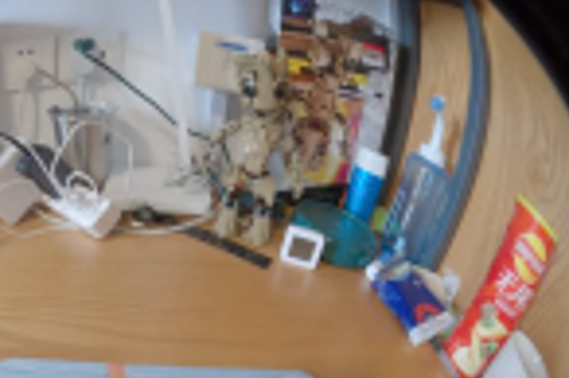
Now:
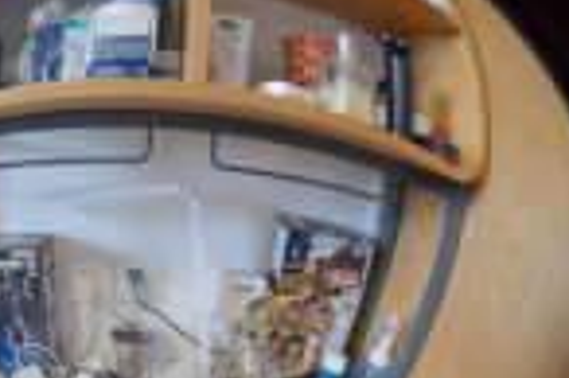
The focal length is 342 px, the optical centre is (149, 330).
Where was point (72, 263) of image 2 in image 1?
[6, 46]
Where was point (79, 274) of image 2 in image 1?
[14, 57]
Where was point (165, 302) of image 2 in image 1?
[126, 73]
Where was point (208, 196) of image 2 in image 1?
out of view
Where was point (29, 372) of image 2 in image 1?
out of view
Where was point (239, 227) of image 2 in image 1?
out of view
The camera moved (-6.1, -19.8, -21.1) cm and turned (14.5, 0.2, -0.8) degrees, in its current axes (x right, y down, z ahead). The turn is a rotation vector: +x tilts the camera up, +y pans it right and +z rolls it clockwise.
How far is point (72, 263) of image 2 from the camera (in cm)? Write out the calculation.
In image 1: (6, 46)
Lens distortion: too large to triangulate
Estimated depth ≈ 63.8 cm
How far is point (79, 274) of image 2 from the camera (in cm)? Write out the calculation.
In image 1: (14, 57)
Lens distortion: too large to triangulate
Estimated depth ≈ 64.8 cm
